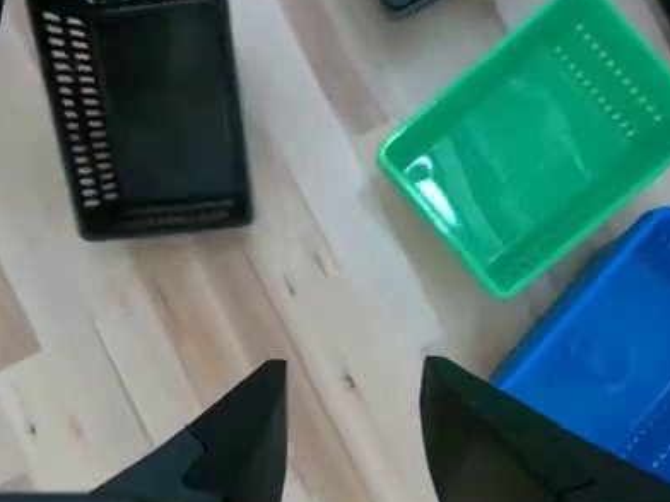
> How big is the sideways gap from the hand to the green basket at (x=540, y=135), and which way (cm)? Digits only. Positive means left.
-14.8
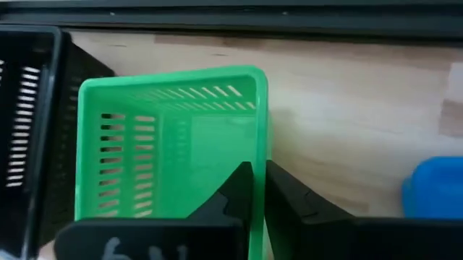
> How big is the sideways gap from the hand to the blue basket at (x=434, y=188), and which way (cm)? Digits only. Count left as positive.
-9.0
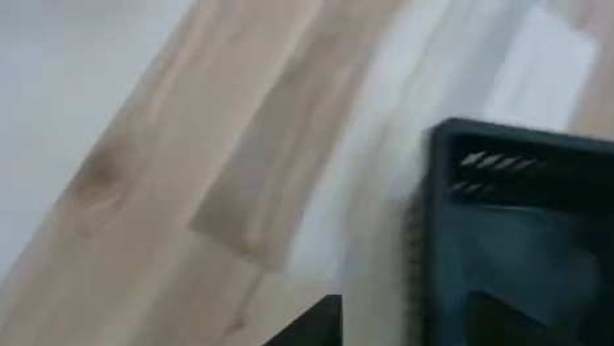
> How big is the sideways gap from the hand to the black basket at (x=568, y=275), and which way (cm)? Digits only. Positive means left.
-8.8
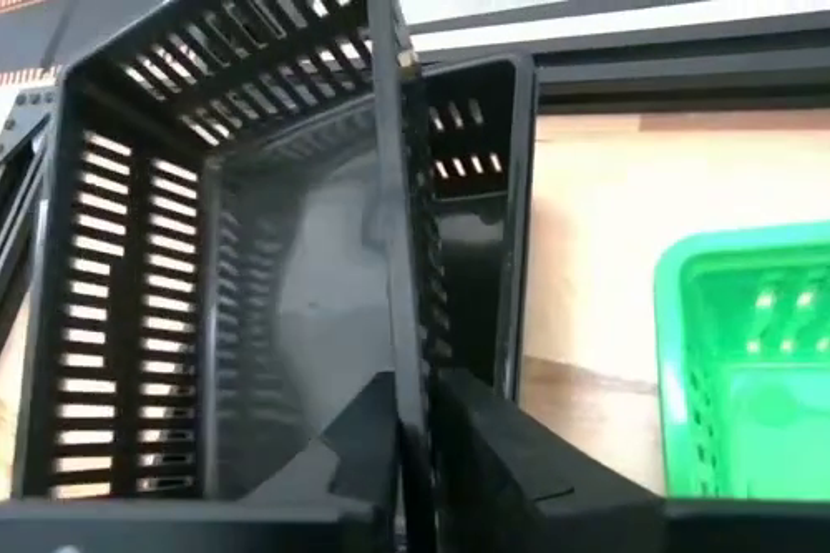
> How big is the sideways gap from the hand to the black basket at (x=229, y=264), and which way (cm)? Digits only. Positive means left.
5.9
